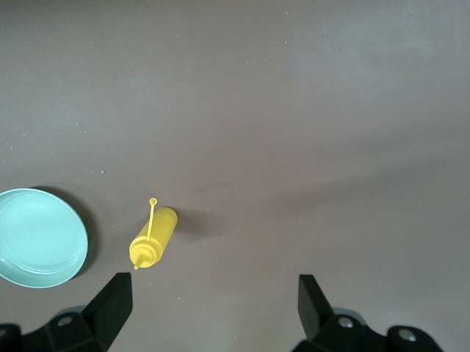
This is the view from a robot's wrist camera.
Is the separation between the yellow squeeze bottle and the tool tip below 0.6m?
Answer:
yes
